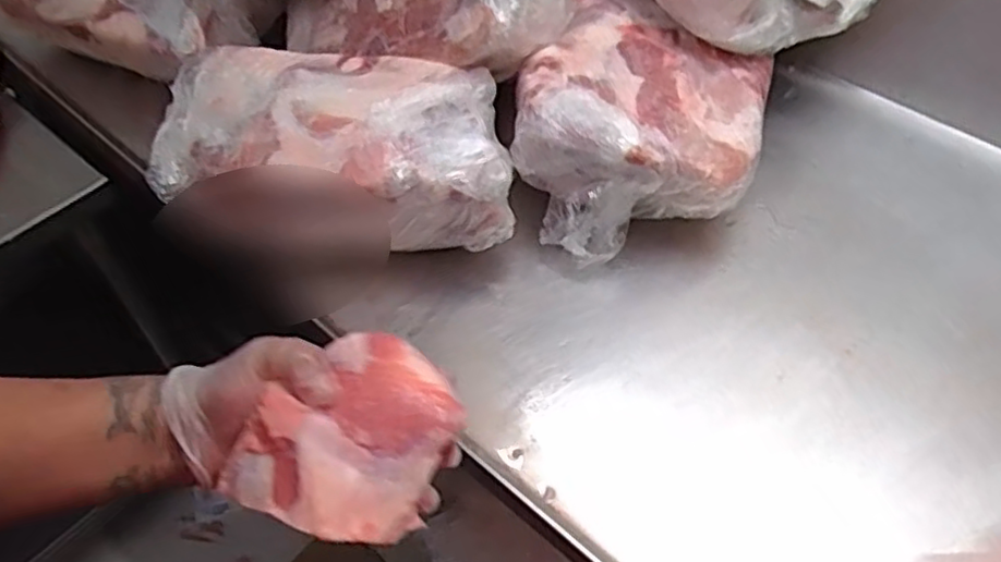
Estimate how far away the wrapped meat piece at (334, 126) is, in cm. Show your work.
Endpoints: (150, 145), (512, 168)
True span ≈ 35.0 cm
Apparent span = sqrt((512 - 150)^2 + (168 - 145)^2) = 363 px
Focal length ≈ 750 px
Distance = focal length * true span / apparent span = 750 * 35.0 / 363 = 72.3 cm
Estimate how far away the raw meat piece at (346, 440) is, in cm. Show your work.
Endpoints: (402, 339), (305, 532)
True span ≈ 12.6 cm
Apparent span = sqrt((402 - 305)^2 + (532 - 339)^2) = 216 px
Distance = focal length * true span / apparent span = 750 * 12.6 / 216 = 43.8 cm
